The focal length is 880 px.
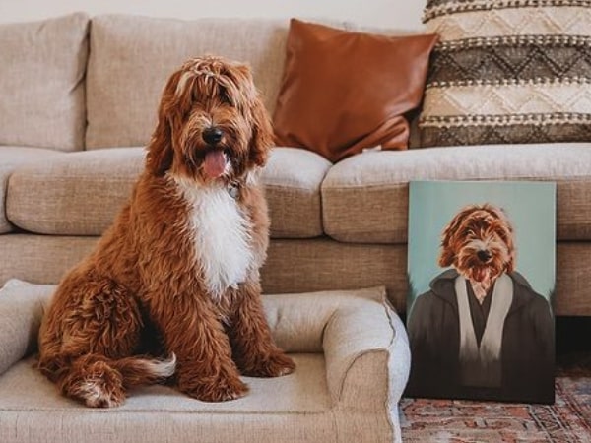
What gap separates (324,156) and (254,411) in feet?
3.89

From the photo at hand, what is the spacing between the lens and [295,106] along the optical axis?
9.17ft

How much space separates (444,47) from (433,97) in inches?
6.8

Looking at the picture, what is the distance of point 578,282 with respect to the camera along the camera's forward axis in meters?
2.22

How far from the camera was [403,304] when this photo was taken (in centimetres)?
231

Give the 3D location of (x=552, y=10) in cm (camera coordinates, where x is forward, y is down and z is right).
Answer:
(270, -64, 78)

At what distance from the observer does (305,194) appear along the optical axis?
7.47ft

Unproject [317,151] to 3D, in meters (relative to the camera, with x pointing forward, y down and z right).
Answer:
(2.75, -0.22, 0.07)

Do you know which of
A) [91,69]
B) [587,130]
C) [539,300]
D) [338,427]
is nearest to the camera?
[338,427]

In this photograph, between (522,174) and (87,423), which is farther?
(522,174)

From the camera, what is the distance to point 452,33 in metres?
2.78

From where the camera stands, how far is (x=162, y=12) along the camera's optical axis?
3.38 metres

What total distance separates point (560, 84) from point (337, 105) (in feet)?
2.20

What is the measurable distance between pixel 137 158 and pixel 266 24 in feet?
2.85

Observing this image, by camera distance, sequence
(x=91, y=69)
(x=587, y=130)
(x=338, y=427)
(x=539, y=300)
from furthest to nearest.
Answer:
(x=91, y=69) > (x=587, y=130) > (x=539, y=300) > (x=338, y=427)

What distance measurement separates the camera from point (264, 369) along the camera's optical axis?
75.9 inches

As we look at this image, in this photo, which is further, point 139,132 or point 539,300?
point 139,132

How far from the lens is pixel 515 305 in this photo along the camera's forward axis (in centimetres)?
215

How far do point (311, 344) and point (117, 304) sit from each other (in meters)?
0.51

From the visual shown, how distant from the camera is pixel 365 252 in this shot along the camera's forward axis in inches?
90.9

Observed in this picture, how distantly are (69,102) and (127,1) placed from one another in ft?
1.78

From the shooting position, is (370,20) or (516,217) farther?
(370,20)

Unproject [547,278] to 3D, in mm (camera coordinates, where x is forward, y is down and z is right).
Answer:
(2152, 138, 613)
